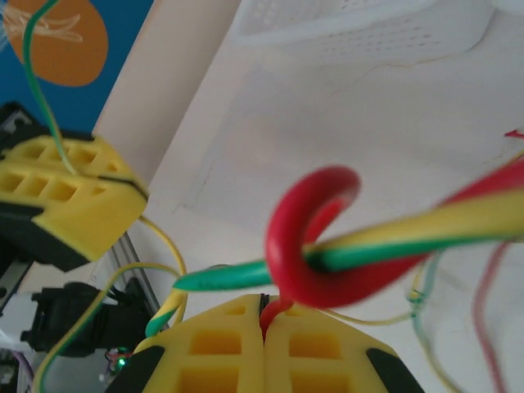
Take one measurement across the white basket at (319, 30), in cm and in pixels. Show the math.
Physical size ≈ 23.9 cm
Edges: (232, 31), (485, 31)
Size in pixels = 485 - 232 = 253 px
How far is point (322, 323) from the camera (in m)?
0.074
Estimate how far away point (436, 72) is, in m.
0.278
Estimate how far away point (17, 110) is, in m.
0.181
